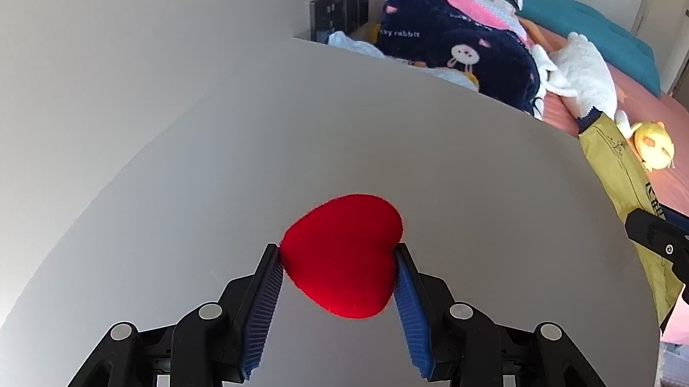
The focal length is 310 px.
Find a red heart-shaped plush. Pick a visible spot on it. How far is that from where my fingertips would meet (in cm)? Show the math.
Where the fingertips would meet: at (337, 265), depth ≈ 13.1 cm
Red heart-shaped plush: at (337, 250), depth ≈ 10.3 cm
Ahead = object depth − fingertip depth = 10.3 − 13.1 = -2.8 cm
Right of the fingertips ≈ 0.0 cm
Down from the fingertips ≈ -1.2 cm
Straight-line distance = √(ahead² + right² + down²) = √((-2.8)² + 0.0² + (-1.2)²) = 3.0 cm
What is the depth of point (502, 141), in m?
0.249
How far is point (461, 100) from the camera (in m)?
0.285
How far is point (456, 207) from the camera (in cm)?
20.5
